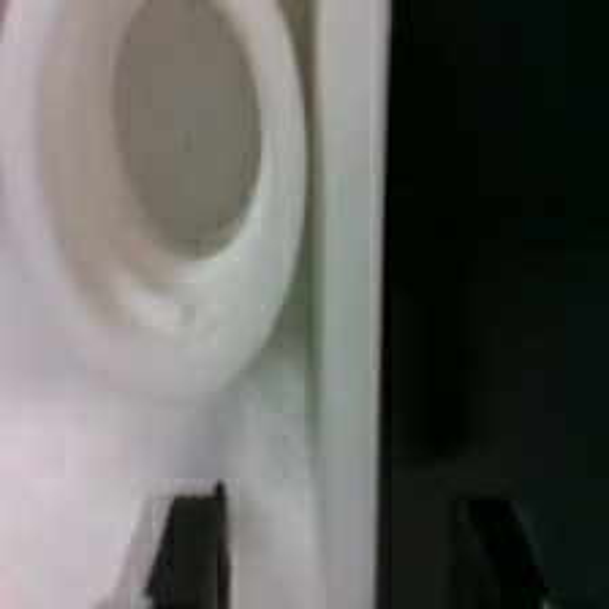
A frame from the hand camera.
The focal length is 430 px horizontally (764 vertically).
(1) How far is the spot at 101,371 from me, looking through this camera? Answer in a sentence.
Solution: Its depth is about 0.080 metres.
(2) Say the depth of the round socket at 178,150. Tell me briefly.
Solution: 0.078 metres, roughly.
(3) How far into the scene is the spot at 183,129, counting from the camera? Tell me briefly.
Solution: Roughly 0.077 metres.
